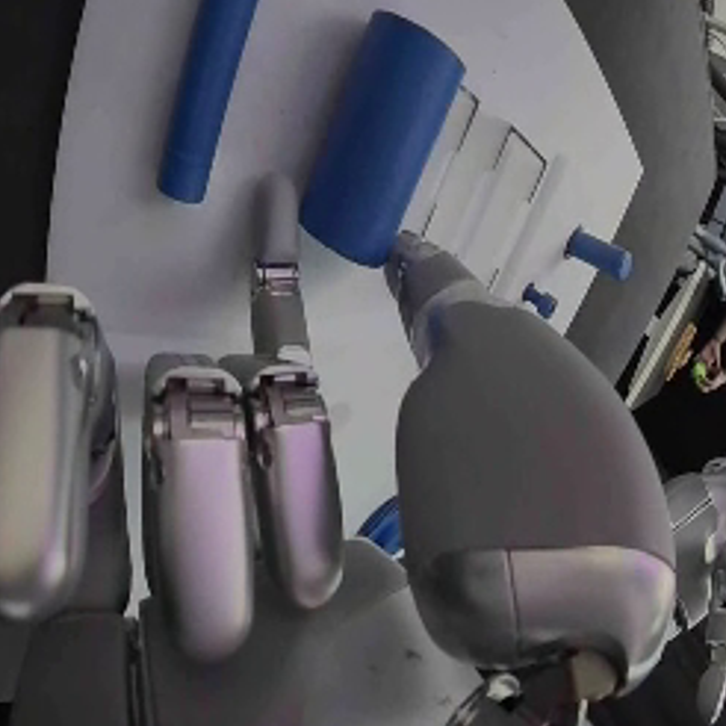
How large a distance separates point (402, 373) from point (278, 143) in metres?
0.130

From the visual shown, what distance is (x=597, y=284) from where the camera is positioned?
357 millimetres

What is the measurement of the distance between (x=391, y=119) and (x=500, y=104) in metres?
0.085

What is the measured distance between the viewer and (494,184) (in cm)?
15.6

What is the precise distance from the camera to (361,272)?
0.164 meters

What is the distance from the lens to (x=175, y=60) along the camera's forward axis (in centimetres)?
8.6

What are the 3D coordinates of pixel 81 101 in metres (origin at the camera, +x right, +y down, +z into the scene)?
(-0.073, -0.053, 0.077)

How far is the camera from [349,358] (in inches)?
7.37

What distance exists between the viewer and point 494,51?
14.2cm

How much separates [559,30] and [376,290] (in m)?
0.141

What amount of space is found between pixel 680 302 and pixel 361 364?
5.254 feet

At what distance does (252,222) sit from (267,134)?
25 millimetres

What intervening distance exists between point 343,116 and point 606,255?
0.190m

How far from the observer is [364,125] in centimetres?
10.7

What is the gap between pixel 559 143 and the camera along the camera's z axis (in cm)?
19.7

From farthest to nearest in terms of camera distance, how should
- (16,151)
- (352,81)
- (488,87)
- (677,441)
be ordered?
(677,441) > (488,87) > (352,81) > (16,151)

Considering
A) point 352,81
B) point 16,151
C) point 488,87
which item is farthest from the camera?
point 488,87

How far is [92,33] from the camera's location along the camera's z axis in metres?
0.070

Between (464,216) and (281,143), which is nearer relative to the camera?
(281,143)

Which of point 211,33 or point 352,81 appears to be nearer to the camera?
point 211,33

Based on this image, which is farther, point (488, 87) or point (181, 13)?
point (488, 87)

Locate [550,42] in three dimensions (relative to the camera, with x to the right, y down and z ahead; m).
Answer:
(0.094, -0.123, 0.156)

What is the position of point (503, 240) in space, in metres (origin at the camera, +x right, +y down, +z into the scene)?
(0.068, -0.046, 0.179)
